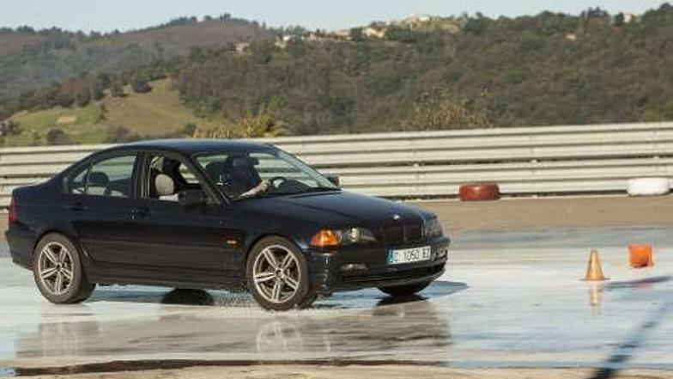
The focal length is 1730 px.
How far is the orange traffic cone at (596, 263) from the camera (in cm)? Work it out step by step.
Opposite edges: (591, 248), (600, 281)
True size ≈ 29.9 cm
Size in pixels = √((600 − 591)² + (281 − 248)²) = 34 px
Depth = focal length × true size ÷ size in pixels = 1730 × 29.9 ÷ 34 = 1521.4 cm
